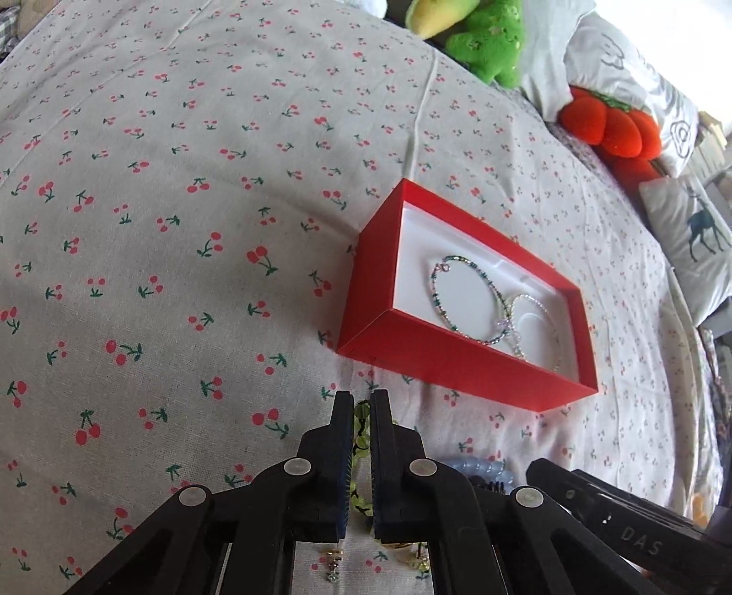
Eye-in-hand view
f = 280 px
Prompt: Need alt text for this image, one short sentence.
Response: A robot gripper over a cherry-print bedspread beside an open red box holding beaded bracelets.

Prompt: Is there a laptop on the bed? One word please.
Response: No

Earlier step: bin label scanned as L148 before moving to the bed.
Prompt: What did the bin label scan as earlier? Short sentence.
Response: The bin label scanned as L148.

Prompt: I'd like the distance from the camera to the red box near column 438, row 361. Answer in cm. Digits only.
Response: 17.6

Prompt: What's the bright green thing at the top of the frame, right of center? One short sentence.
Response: It's a green plush toy.

